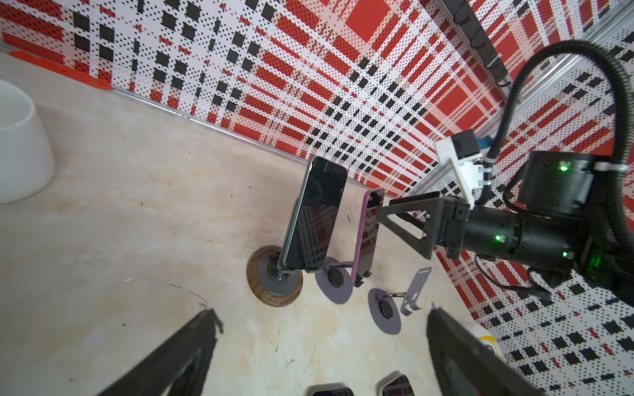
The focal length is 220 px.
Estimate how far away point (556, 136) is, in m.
0.63
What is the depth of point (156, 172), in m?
0.34
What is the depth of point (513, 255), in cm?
25.3
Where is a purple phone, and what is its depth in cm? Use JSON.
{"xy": [373, 198], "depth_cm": 33.1}
